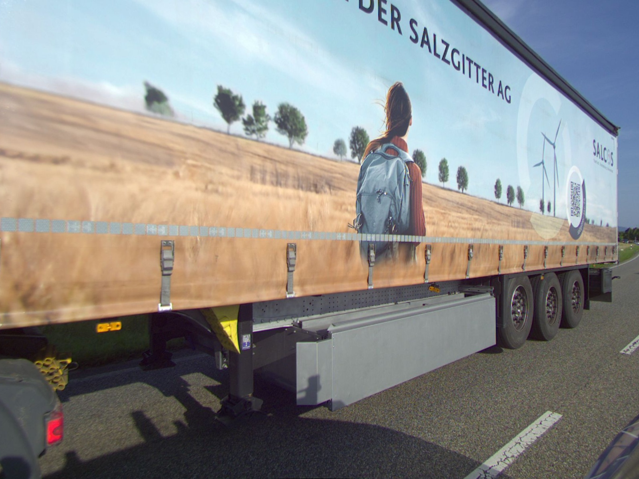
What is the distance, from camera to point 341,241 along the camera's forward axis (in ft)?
9.97

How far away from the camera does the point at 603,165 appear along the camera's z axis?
8.02 m

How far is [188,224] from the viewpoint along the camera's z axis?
6.60ft

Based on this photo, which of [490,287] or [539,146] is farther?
[539,146]

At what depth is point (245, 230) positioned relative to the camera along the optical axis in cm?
245

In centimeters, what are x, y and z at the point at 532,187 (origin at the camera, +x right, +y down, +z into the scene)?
(282, -66, 527)

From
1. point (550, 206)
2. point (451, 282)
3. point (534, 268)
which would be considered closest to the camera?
point (451, 282)

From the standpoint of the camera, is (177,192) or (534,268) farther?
(534,268)

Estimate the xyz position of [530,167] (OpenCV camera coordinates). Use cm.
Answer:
(279, -91, 526)

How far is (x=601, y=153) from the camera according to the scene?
7.82m

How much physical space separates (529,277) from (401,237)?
3057 millimetres

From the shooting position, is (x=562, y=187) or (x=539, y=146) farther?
(x=562, y=187)

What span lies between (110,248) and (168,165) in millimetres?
575

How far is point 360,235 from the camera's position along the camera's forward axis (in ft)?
10.9

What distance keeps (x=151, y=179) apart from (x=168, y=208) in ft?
0.64

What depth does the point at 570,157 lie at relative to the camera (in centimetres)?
632

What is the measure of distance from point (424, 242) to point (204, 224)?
7.75ft

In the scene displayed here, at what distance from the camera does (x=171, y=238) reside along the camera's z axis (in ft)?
6.99

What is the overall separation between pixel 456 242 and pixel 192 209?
9.37 ft

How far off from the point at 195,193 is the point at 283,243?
2.38 feet

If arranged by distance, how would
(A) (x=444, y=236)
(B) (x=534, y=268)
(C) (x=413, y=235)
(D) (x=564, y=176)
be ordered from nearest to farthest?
(C) (x=413, y=235), (A) (x=444, y=236), (B) (x=534, y=268), (D) (x=564, y=176)

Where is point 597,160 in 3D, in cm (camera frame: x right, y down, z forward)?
(529, -146, 760)

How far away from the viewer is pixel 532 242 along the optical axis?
5.27 meters
